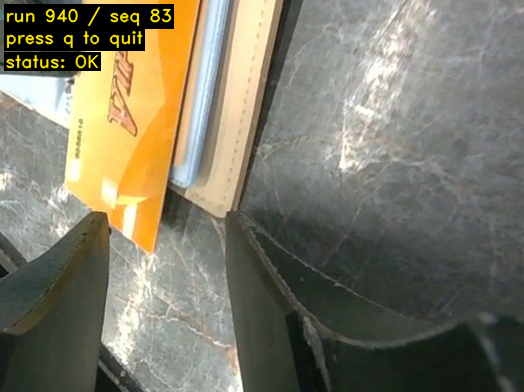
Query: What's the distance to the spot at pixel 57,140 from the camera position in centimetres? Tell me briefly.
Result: It's about 19.9 centimetres away.
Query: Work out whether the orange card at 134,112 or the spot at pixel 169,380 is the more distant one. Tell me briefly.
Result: The spot at pixel 169,380 is the more distant one.
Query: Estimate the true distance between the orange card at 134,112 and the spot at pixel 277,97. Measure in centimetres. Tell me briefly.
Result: Roughly 4.8 centimetres.
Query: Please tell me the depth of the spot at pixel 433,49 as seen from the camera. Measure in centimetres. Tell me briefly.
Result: Depth: 11.7 centimetres.
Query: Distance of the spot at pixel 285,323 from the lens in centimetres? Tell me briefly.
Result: Around 7.5 centimetres.
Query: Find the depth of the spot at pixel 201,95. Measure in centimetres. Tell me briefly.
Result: Close to 14.3 centimetres.
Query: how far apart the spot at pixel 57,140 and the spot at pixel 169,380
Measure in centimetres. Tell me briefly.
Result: It comes to 10.1 centimetres.
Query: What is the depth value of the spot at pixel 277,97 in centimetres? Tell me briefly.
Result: The spot at pixel 277,97 sits about 14.0 centimetres away.
